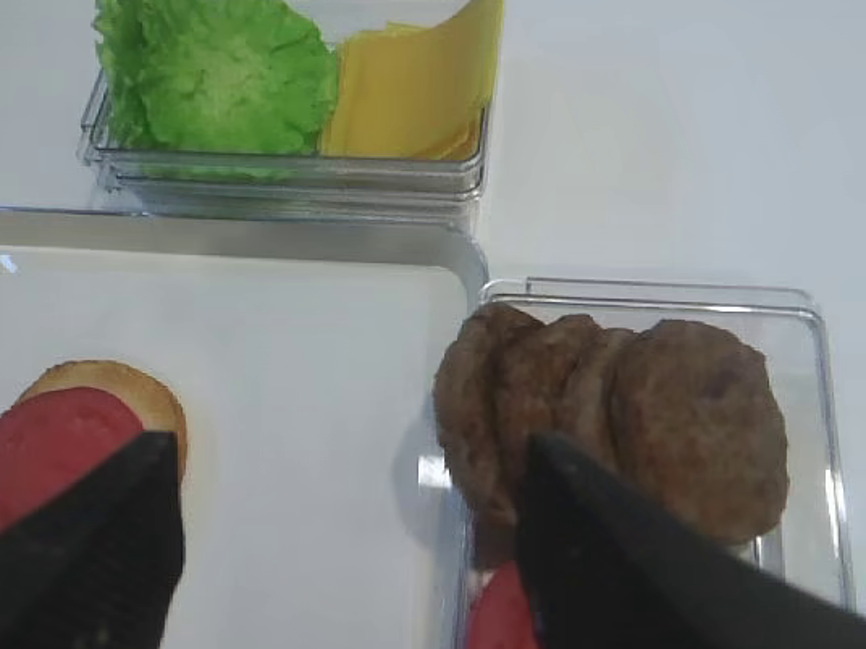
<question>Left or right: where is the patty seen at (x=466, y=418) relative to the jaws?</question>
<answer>Right.</answer>
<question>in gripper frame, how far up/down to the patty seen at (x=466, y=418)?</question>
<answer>Down 71 mm.</answer>
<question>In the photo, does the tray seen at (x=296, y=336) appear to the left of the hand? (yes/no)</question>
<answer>Yes.</answer>
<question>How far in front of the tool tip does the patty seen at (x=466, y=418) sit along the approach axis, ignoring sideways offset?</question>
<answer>156 mm.</answer>
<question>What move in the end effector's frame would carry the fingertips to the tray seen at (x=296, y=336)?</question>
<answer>Left 27 mm; down 82 mm; forward 265 mm.</answer>
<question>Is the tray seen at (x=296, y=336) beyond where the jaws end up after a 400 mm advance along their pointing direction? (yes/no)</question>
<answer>No.</answer>
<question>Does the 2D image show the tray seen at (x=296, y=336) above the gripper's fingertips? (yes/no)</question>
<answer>Yes.</answer>
